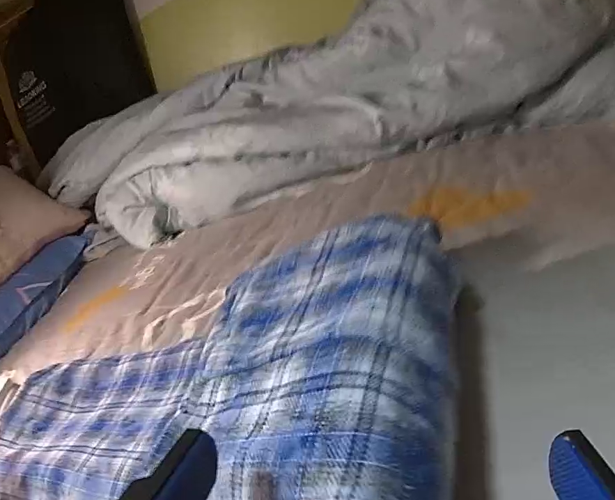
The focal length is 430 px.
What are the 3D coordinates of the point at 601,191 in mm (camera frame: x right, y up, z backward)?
(270, 65, -330)

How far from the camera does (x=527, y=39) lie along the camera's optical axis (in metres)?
0.50

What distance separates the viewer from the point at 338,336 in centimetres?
17.0

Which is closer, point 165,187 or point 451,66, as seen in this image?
point 451,66

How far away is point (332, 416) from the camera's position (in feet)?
0.43

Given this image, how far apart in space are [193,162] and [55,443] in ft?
1.75

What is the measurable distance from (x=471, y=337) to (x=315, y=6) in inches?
36.93

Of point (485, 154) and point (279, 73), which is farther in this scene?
point (279, 73)

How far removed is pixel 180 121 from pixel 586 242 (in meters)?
0.74

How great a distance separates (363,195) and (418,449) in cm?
46.0

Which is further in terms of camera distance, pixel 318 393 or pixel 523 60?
pixel 523 60

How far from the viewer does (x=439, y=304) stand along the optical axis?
19.2 centimetres

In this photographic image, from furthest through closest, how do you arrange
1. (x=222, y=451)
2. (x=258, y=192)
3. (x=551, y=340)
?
1. (x=258, y=192)
2. (x=551, y=340)
3. (x=222, y=451)

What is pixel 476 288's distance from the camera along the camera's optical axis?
0.906 ft

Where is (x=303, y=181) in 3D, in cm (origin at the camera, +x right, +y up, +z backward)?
(-0.9, 11.1, -68.8)

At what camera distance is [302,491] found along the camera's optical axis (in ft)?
0.37

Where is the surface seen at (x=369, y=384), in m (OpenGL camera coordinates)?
(0.021, -0.046, -0.141)

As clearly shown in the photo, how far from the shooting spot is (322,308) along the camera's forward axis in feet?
0.64

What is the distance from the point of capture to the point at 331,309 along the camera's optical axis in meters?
0.19

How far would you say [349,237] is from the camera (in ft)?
0.81

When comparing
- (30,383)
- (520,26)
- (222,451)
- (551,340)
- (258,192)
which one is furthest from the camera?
(258,192)

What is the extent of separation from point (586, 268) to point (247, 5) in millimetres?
1005

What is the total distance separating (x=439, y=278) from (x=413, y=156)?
0.46m
